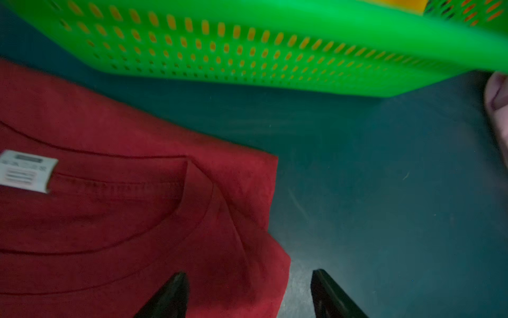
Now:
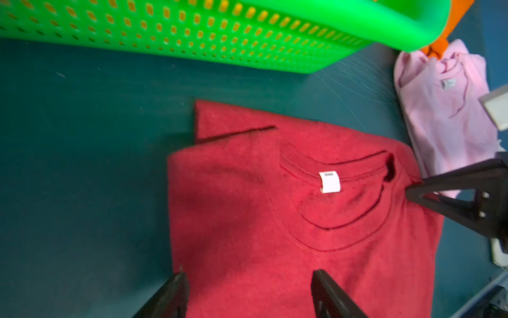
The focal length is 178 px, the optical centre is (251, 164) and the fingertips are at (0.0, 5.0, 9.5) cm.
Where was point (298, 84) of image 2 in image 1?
[374, 108]
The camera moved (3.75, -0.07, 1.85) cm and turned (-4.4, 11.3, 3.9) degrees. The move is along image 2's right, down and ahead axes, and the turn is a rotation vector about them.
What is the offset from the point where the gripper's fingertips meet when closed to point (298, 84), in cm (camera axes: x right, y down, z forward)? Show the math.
In image 1: (374, 108)
Lens distortion: small
Without the rotation = (374, 108) rotated by (4.4, -11.3, -3.9) degrees = (326, 93)
Shift in x = 326 - 298 = 28 px
Pixels from centre = 326 - 251 = 75 px
Depth = (focal length * move right - pixels from centre * move ahead) / shift = (178 * 3.75 - 75 * 1.85) / 28 = (667.5 - 138.75) / 28 = 528.75 / 28 = 18.9 cm
Right of the camera: about 4.9 cm
Down from the camera: about -8.0 cm
From the fingertips = (right, down, depth) - fingertips = (4.9, -8.0, 18.9) - (0.0, 5.0, 9.5) = (4.9, -13.0, 9.4) cm
Would closing now pinch that exact spot? no
